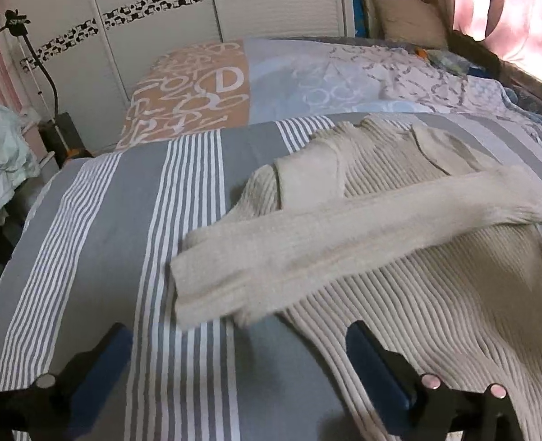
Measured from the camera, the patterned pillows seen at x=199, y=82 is 109.9 centimeters away.
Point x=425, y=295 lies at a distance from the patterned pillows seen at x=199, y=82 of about 120.9 centimeters.
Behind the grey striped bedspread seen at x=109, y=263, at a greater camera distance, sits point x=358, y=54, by 117.2 centimeters.
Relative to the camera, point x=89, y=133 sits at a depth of 213.8 centimeters.
